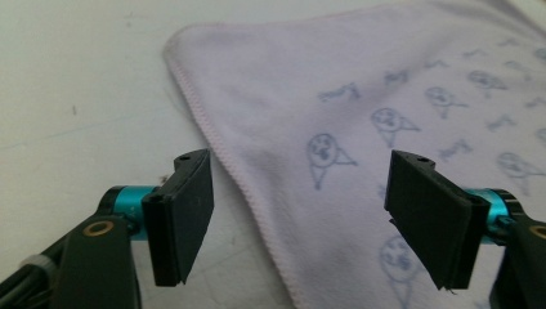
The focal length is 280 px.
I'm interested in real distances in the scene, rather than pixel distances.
How far apart, point to point, are the spot at (66, 71) and the spot at (438, 79)?

About 239mm.

Please report the distance between the lens and the spot at (66, 71).

About 142mm from the camera.

Along the viewing direction, how far away is the spot at (43, 144)?

Somewhere near 118mm.

From the camera's point of view, is the spot at (375, 122) or the spot at (438, 79) farther away?

The spot at (438, 79), by depth.

